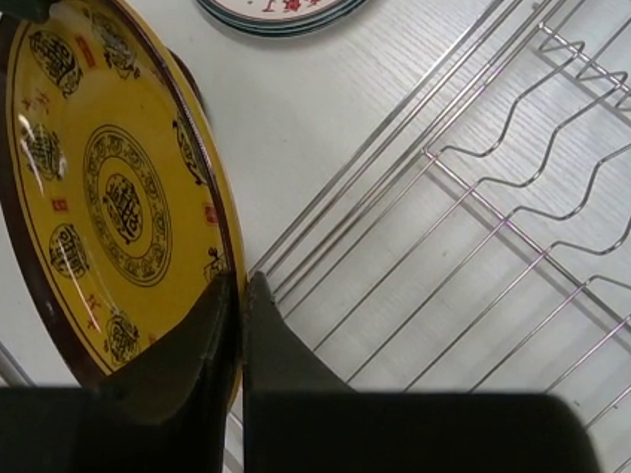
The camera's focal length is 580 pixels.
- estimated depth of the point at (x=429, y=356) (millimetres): 413
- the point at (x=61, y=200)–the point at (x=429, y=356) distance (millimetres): 280
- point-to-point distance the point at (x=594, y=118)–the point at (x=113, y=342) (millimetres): 336
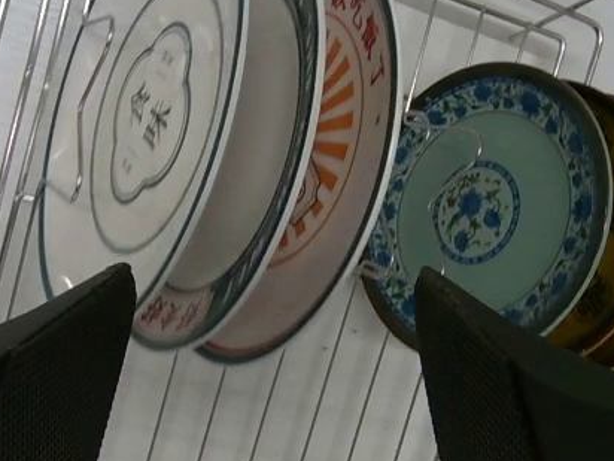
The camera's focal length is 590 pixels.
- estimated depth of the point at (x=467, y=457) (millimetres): 104
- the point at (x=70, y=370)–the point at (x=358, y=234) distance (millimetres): 101
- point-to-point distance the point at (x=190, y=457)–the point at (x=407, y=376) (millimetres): 148
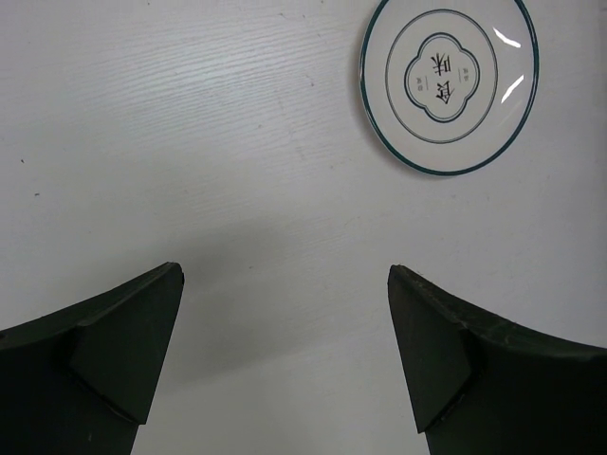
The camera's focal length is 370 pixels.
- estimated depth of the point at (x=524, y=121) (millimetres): 365
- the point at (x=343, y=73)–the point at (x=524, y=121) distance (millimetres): 191
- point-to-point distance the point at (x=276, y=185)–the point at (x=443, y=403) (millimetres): 256
